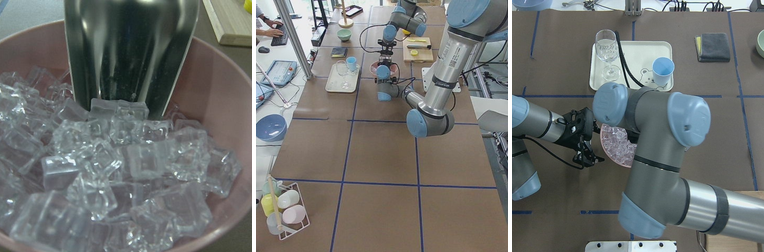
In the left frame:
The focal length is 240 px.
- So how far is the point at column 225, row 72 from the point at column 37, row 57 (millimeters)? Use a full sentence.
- Measured point to point, the point at column 225, row 72 and the point at column 37, row 57 are 152 millimeters apart.
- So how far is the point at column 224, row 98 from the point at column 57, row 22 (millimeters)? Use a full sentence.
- Measured point to point, the point at column 224, row 98 and the point at column 57, row 22 are 147 millimeters apart.
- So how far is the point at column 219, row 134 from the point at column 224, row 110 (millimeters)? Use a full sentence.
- Measured point to point, the point at column 219, row 134 and the point at column 224, row 110 are 20 millimeters apart.
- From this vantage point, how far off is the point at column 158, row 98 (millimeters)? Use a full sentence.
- The camera sees the point at column 158, row 98 at a depth of 207 millimeters.
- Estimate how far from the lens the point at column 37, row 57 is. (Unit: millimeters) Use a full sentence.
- The point at column 37, row 57 appears at a camera distance of 200 millimeters.
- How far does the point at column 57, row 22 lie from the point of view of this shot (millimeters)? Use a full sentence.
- From the lens, the point at column 57, row 22 is about 195 millimeters away.
